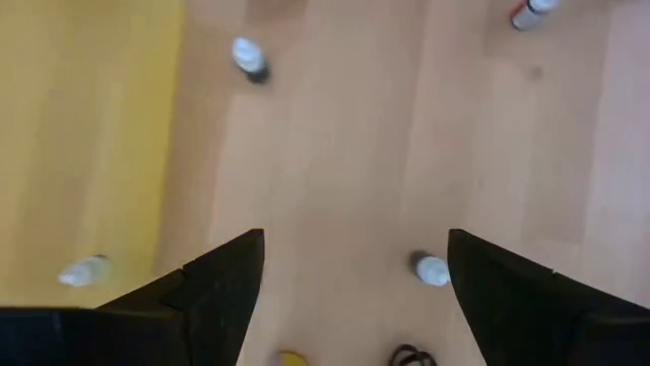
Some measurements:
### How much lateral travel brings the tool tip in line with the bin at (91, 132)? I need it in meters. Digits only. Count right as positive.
-0.194

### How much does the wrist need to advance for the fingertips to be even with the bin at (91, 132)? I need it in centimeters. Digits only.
15.5

